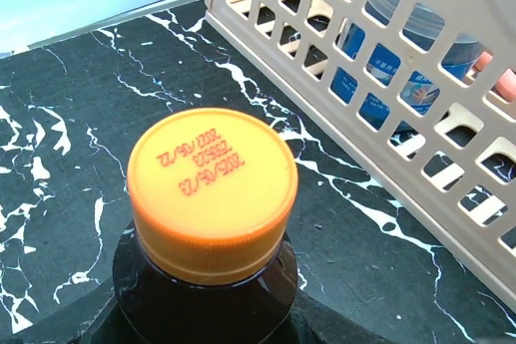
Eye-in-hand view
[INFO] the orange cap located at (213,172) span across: 2.9 cm
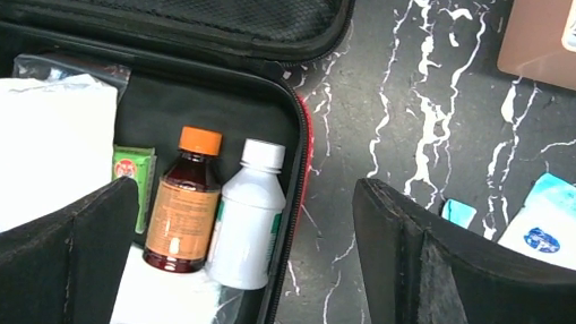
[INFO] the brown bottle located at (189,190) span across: 4.2 cm
